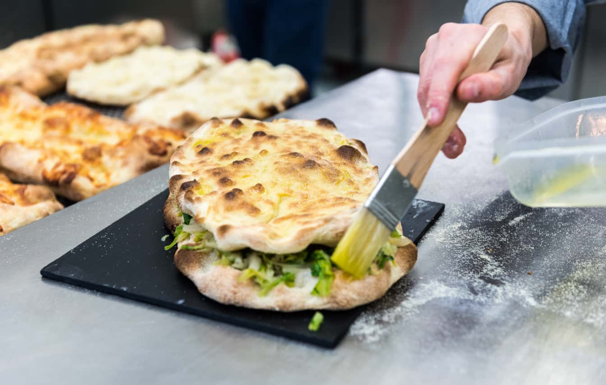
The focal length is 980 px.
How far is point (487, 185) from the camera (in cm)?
90.0
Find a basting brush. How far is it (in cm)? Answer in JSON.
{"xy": [407, 172], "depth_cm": 67.6}
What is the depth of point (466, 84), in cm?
70.1
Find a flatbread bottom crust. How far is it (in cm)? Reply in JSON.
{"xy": [282, 293], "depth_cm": 68.4}
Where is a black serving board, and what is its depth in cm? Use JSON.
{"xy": [167, 286], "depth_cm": 72.0}
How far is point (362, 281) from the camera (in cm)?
68.9
